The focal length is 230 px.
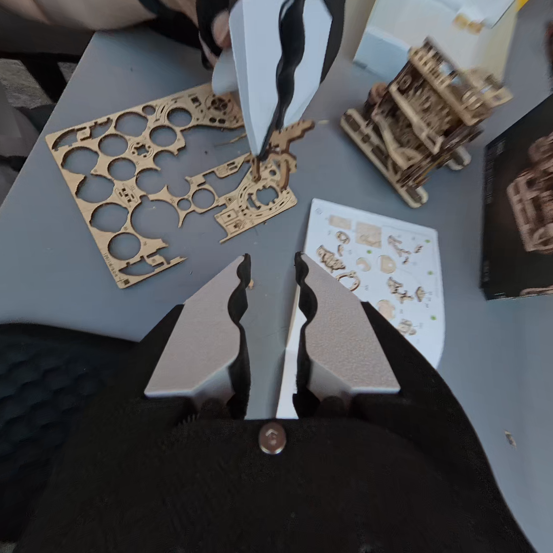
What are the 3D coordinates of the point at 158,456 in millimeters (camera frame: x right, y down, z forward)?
(-24, 37, 47)

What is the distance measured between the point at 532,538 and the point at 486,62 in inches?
21.03

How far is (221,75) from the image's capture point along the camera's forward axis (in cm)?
15.0

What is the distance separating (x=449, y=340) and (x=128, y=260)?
1.026ft

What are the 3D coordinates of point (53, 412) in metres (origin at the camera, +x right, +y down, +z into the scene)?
(-0.155, 0.095, 0.161)

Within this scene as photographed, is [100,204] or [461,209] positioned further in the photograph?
[461,209]

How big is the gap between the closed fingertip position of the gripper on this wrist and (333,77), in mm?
273

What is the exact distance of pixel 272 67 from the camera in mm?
121

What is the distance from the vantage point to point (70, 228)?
0.206m

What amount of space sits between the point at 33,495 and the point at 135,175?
0.812 ft

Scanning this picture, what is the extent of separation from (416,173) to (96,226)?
0.973ft

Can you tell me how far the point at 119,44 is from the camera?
25.4 centimetres

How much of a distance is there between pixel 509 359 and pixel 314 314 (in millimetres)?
275

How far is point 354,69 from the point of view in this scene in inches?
11.39

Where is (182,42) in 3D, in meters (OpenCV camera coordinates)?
(-0.107, -0.266, 0.264)

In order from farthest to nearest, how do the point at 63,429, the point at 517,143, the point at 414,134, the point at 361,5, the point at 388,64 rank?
the point at 361,5
the point at 388,64
the point at 517,143
the point at 414,134
the point at 63,429

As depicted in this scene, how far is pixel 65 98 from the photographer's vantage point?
23.2 centimetres

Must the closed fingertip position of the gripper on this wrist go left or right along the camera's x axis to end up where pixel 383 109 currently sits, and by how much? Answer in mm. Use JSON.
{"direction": "right", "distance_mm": 113}

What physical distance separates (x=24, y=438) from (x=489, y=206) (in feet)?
1.524

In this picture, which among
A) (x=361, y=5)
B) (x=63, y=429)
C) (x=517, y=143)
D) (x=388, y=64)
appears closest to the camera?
(x=63, y=429)

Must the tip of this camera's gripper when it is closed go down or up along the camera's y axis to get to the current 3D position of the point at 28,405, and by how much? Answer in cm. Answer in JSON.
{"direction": "down", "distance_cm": 10.2}

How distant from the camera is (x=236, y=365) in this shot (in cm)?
7.1

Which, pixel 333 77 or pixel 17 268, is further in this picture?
pixel 333 77

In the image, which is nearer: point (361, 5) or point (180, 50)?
point (180, 50)

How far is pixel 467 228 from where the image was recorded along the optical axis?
0.262m

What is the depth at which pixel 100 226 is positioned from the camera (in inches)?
8.22

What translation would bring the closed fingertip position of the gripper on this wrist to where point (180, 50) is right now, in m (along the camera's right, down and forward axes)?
(-0.107, -0.242, 0.109)
